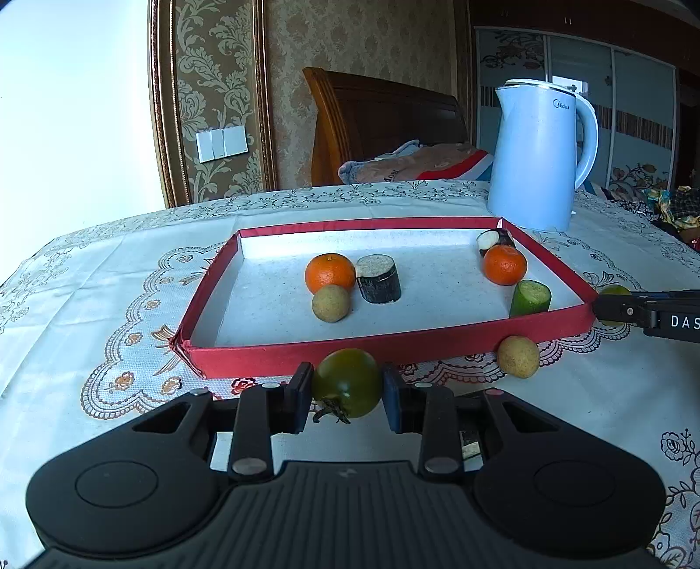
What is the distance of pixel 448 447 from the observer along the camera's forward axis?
6.6 centimetres

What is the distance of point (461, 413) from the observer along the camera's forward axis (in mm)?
93

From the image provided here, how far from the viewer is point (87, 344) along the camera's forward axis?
0.228 m

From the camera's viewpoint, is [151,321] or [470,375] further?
[151,321]

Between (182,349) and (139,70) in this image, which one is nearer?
(182,349)

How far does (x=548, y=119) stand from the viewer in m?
0.360

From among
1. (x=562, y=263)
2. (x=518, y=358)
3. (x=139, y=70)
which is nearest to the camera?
(x=518, y=358)

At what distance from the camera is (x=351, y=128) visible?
1.222 meters

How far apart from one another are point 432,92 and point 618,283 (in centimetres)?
214.4

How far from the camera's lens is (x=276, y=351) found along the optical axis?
7.36 inches

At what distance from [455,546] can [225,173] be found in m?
1.038

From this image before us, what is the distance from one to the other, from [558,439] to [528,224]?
0.463m

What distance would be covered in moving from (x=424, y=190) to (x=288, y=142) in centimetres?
73.8

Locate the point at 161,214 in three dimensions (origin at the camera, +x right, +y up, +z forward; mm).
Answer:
(-365, 152, 562)

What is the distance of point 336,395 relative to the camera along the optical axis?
5.25 inches

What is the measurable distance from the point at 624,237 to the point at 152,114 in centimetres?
108.8

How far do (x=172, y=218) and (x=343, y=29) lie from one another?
1264 mm

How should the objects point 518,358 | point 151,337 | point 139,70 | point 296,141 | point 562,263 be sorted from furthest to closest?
point 296,141
point 139,70
point 562,263
point 151,337
point 518,358

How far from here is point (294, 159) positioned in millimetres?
1191

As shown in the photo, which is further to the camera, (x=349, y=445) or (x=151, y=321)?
(x=151, y=321)

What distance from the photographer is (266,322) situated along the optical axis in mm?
258

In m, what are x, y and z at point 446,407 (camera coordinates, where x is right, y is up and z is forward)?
(0.028, -0.033, 0.086)

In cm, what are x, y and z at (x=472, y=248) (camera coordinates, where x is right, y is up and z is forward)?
(14.7, 5.0, 36.2)
